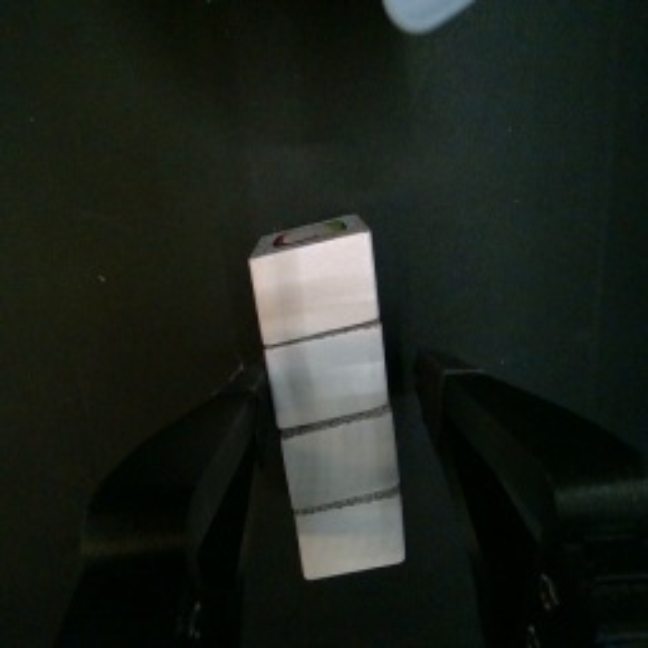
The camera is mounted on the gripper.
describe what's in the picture A pale, segmented block lies on a dark surface near two black gripper fingers, with part of a whitish object at the top edge.
Is point column 360, row 150 in excess of 40 cm from the lens? Nope
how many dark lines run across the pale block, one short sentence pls There are three dark lines across it.
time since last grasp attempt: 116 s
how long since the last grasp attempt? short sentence It has been 116 s since the last grasp attempt.
How far back from the lens is the point at pixel column 322, row 342 (cm)? Close to 13.0 cm.
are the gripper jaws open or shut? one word Open
